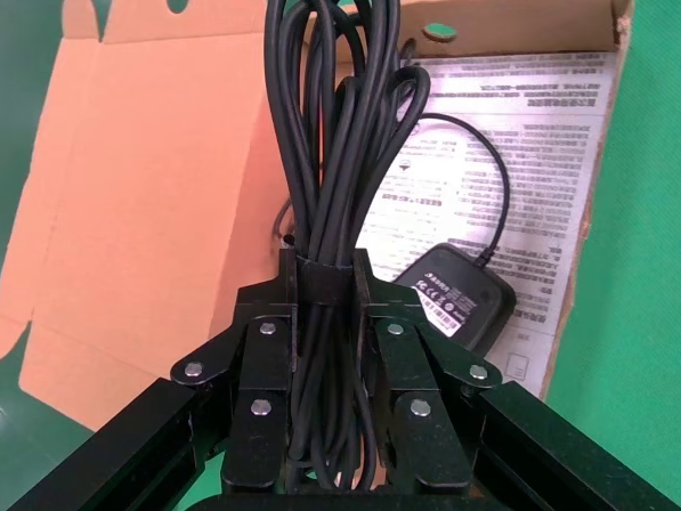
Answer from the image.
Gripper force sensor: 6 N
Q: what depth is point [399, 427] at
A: 3.6 in
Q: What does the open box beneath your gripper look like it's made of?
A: It looks like it's made of cardboard.
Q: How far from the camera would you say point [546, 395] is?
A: 9.3 in
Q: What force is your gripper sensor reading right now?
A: My gripper force sensor is reading 6 N.
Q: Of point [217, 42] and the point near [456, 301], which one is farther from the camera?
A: point [217, 42]
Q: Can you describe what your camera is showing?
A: My black gripper is holding a bundled black cable above an open cardboard box that has a printed sheet and a small black device with a label in it, all on a green surface.
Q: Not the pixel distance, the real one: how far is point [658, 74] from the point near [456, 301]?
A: 5.2 in
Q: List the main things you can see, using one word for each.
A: Gripper, cable, box, paper, device, label
